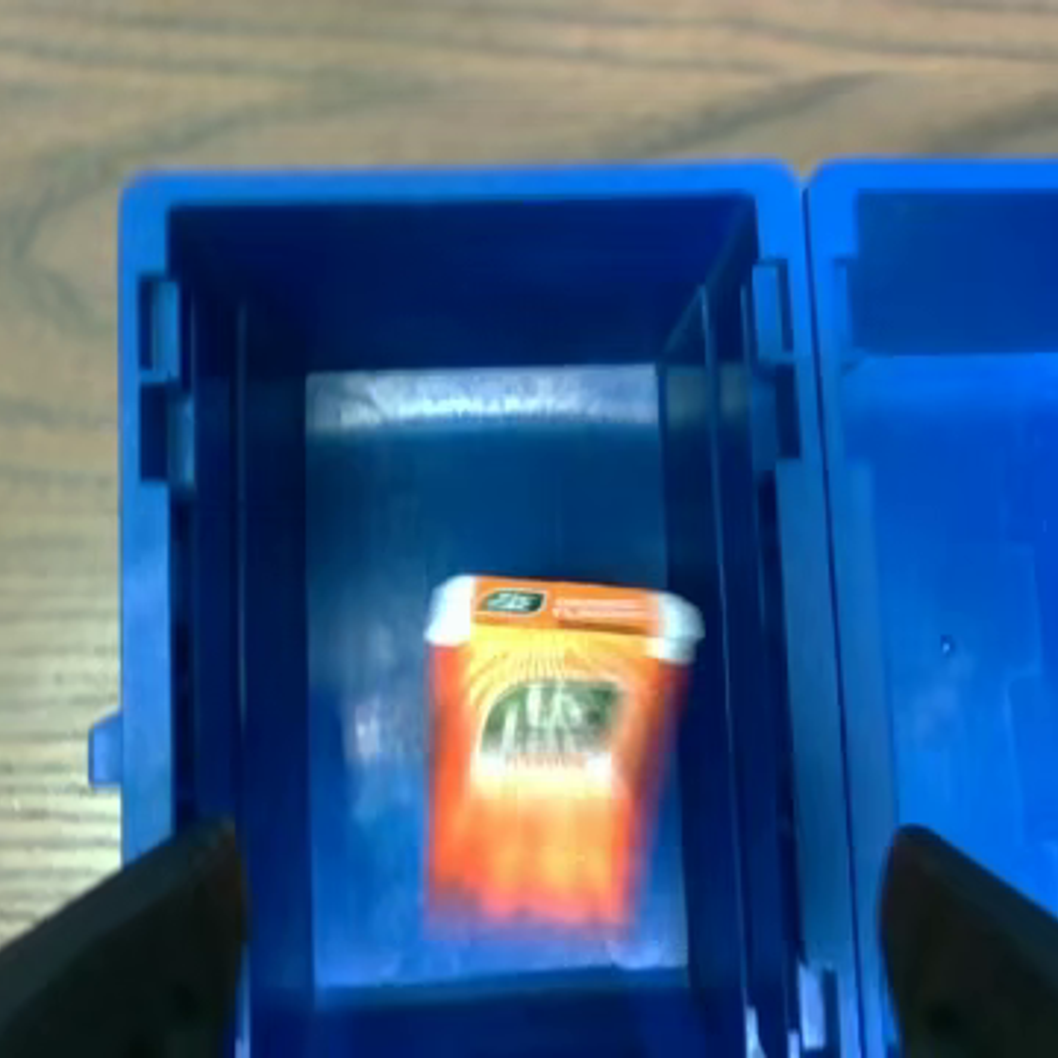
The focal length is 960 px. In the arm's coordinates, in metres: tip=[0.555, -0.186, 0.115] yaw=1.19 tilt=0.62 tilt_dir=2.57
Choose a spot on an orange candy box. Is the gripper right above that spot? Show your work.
Orange candy box: at (551, 771)
Spot straight below the gripper: (519, 797)
Gap right in the picture: about 0.006 m
Gap up in the picture: about 0.004 m
Picture right, in the arm's axes = (cos(yaw), sin(yaw)) = (cos(1.19), sin(1.19)) = (0.372, 0.928)
Picture up, in the arm's axes = (-sin(yaw), cos(yaw)) = (-0.928, 0.372)
Move = gap right * picture right + gap up * picture up = 0.006 * (0.372, 0.928) + 0.004 * (-0.928, 0.372) = (-0.001, 0.007) m
Target = tip + move = (0.555, -0.186) + (-0.001, 0.007) = (0.554, -0.179) m
Distance to move = sqrt((-0.001)^2 + 0.007^2) = 0.007 m
Lined up (within 0.02 m)? 0.007 < 0.02, so yes
